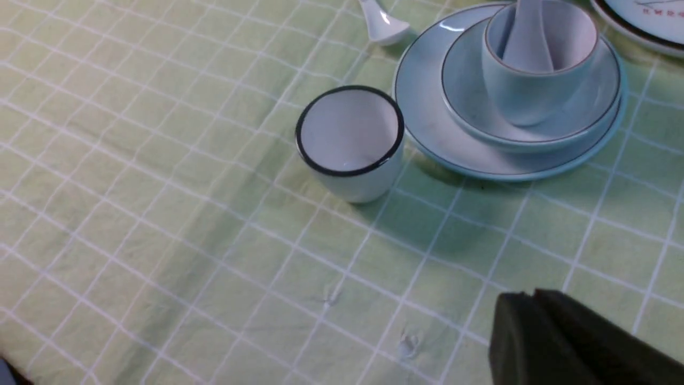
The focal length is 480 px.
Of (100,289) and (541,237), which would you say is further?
(100,289)

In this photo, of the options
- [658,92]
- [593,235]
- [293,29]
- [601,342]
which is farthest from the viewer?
[293,29]

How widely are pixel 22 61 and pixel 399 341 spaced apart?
0.52m

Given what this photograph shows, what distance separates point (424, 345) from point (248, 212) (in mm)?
179

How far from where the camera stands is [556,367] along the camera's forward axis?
8.3 centimetres

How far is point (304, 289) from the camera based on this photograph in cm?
37.2

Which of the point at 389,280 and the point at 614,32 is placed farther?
the point at 614,32

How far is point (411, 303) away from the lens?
1.158 ft

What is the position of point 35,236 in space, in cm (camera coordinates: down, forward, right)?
(3.1, 43.5, -28.3)

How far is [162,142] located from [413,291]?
0.27 metres

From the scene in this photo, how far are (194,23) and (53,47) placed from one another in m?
0.17

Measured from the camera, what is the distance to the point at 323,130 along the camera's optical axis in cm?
36.1

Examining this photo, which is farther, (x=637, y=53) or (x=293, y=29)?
(x=293, y=29)

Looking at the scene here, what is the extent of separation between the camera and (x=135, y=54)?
517mm

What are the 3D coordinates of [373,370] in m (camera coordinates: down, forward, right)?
(0.117, 0.337, 0.015)

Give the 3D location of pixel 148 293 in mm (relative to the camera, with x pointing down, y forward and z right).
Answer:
(74, 392, -163)

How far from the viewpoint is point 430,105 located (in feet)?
1.37

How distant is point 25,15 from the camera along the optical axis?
579mm

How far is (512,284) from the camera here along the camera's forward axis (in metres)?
0.35

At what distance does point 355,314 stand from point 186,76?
0.30m

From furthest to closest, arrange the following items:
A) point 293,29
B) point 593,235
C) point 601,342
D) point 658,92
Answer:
point 293,29
point 658,92
point 593,235
point 601,342

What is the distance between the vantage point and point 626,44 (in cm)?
42.0

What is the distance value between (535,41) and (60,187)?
432 millimetres
